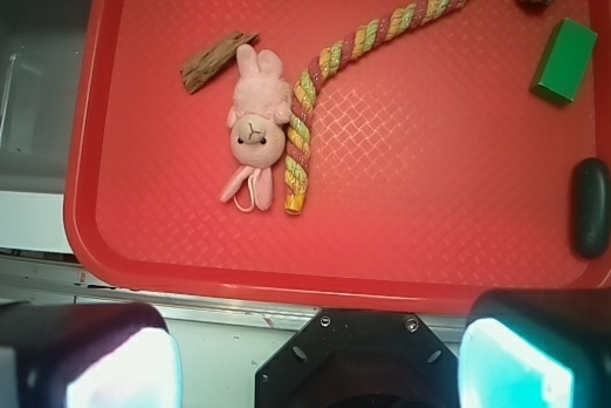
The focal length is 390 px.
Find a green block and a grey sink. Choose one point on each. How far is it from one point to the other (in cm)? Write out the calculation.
Green block: pixel (567, 60), depth ~ 27.7 cm
Grey sink: pixel (16, 93), depth ~ 29.9 cm
Offset in the image plane ~ 43.2 cm
Depth offset = 29.9 - 27.7 = 2.2 cm
Total distance = sqrt(offset in the image plane**2 + depth offset**2) = sqrt(43.2**2 + 2.2**2) = 43.3 cm
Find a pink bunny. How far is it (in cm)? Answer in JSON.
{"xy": [255, 123], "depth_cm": 25.7}
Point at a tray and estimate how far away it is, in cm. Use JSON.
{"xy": [441, 239], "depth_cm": 27.8}
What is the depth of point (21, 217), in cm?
29.0
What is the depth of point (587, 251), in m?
0.260
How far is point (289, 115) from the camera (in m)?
0.266
